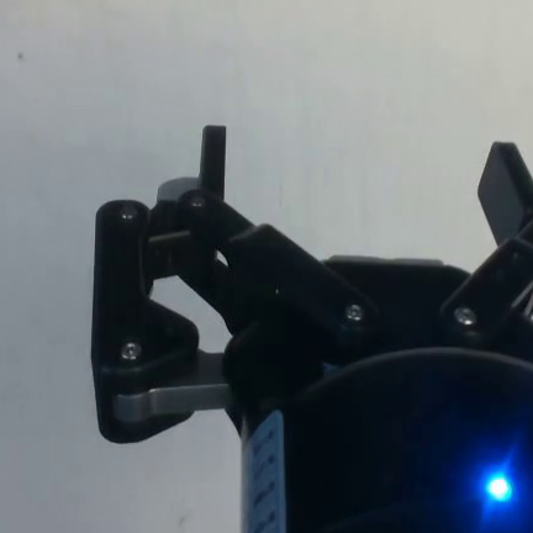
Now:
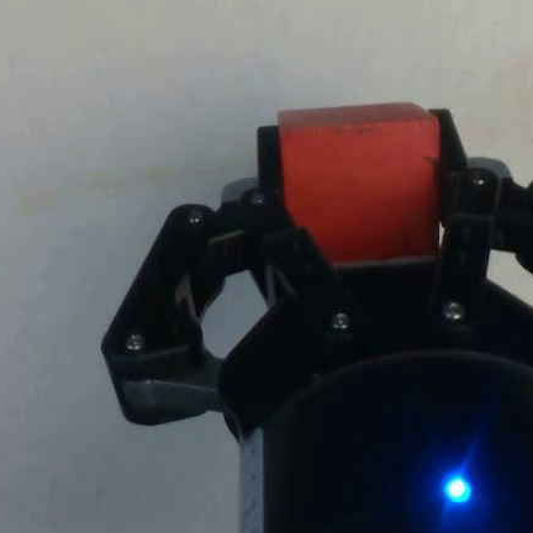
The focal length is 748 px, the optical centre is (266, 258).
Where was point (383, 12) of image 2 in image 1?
out of view
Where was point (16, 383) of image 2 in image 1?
[92, 94]
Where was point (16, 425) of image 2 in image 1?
[85, 134]
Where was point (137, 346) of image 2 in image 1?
moved
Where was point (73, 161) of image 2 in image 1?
out of view
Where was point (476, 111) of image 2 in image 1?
out of view
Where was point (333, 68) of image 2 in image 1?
out of view
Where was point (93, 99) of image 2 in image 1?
out of view
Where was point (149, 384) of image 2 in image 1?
moved
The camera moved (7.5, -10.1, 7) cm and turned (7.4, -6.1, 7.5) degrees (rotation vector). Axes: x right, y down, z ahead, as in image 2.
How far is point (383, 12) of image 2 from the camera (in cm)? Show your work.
Match in image 1: out of view, so can't triangulate
Depth by eye ≈ 36.2 cm
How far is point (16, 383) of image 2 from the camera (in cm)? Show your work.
Match in image 1: (92, 94)
Lens distortion: small
Without the rotation = (92, 94) rotated by (-7.4, 6.1, -7.5) degrees = (164, 213)
Disparity in y = 213 - 383 = -170 px
Pixels from centre = 213 - 258 = -45 px
Depth = (focal length · move down - pixels from centre · move ahead) / disparity = (748 · (-10.1) - (-45) · 7) / (-170) = (-7554.8 - (-315)) / (-170) = -7239.8 / (-170) = 42.6 cm
